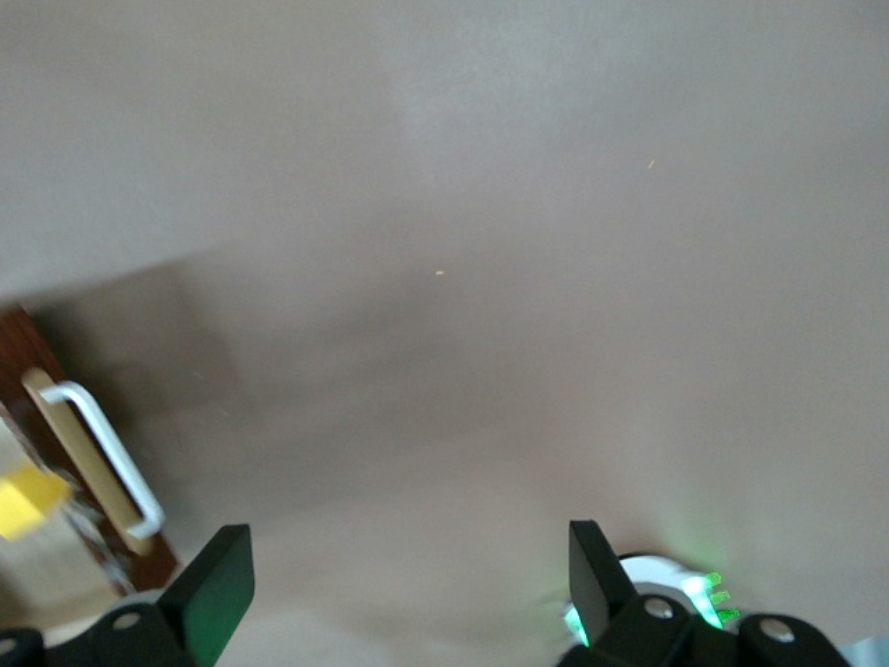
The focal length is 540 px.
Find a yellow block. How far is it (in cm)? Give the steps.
Position in the image: (32, 492)
Edge pixels: (10, 473), (42, 523)
Span in pixels = sqrt((42 - 10)^2 + (523 - 473)^2) = 59 px
Physical span ≈ 5.4 cm
Depth = focal length * physical span / span in pixels = 540 * 5.4 / 59 = 49.4 cm
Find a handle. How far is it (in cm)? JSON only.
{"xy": [63, 392], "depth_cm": 48.9}
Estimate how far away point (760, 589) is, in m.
0.742
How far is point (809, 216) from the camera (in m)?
0.565
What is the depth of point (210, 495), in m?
0.704
